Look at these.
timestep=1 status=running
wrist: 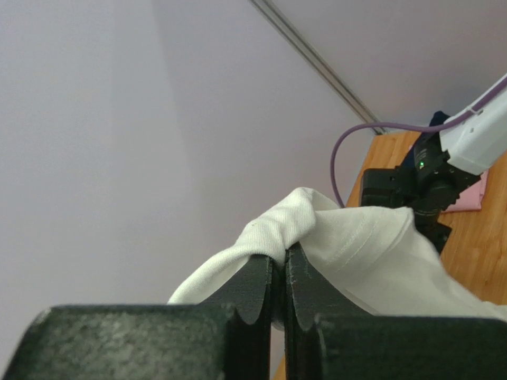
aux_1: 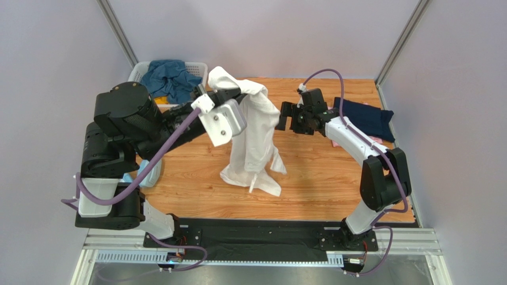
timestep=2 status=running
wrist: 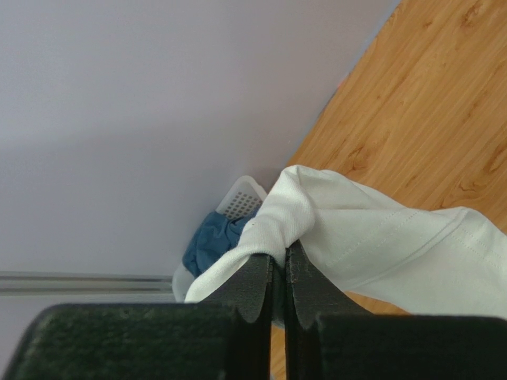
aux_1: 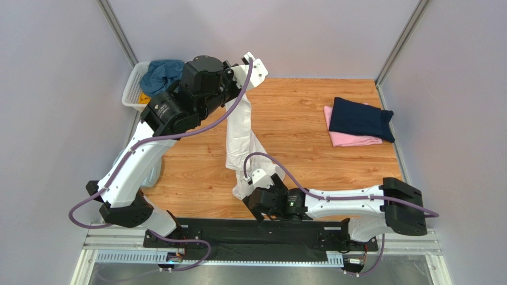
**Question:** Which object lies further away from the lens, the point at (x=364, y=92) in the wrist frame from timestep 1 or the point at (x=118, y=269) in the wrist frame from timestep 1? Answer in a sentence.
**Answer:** Of the point at (x=364, y=92) in the wrist frame from timestep 1 and the point at (x=118, y=269) in the wrist frame from timestep 1, the more distant from the viewpoint is the point at (x=364, y=92) in the wrist frame from timestep 1.

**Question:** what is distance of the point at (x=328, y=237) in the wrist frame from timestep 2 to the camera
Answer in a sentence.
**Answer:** The z-distance from the camera to the point at (x=328, y=237) in the wrist frame from timestep 2 is 0.154 meters.

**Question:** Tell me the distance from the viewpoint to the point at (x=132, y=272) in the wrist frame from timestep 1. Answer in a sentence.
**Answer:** The camera is separated from the point at (x=132, y=272) in the wrist frame from timestep 1 by 0.721 meters.

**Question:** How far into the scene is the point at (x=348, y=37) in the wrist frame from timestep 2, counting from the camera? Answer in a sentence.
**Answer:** From where the picture was taken, the point at (x=348, y=37) in the wrist frame from timestep 2 is about 0.653 meters away.

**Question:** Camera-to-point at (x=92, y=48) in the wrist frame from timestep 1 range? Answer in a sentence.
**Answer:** Looking through the camera, the point at (x=92, y=48) in the wrist frame from timestep 1 is about 0.694 meters away.

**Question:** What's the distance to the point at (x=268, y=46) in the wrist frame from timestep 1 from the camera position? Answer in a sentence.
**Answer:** The distance from the camera to the point at (x=268, y=46) in the wrist frame from timestep 1 is 0.897 meters.

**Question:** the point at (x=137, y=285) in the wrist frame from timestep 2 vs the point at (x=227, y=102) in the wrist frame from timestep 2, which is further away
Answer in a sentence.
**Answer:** Of the two, the point at (x=137, y=285) in the wrist frame from timestep 2 and the point at (x=227, y=102) in the wrist frame from timestep 2, the farther is the point at (x=137, y=285) in the wrist frame from timestep 2.

